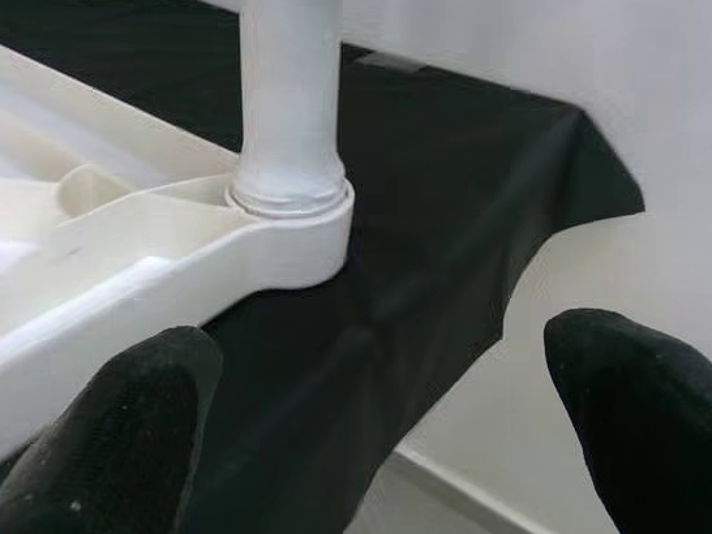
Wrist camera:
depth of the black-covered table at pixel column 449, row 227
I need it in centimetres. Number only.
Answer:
30
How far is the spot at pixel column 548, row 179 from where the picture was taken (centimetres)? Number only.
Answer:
40
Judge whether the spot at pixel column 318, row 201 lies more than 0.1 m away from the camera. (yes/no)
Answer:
Yes
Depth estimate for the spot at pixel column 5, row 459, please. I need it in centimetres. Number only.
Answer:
16
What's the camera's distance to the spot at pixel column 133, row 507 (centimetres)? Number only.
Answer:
6
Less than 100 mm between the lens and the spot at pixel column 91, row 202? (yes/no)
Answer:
No
